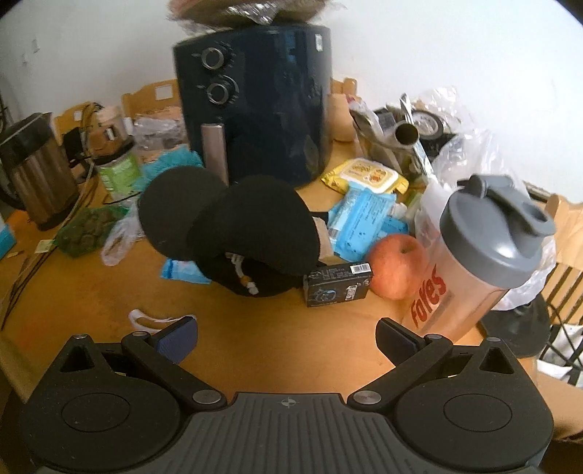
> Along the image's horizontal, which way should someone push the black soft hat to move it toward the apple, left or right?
right
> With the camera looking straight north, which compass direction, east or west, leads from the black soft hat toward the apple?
east
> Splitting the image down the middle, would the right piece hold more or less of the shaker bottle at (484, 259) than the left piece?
more
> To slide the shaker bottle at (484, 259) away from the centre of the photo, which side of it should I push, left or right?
left
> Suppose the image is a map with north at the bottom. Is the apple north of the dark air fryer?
yes
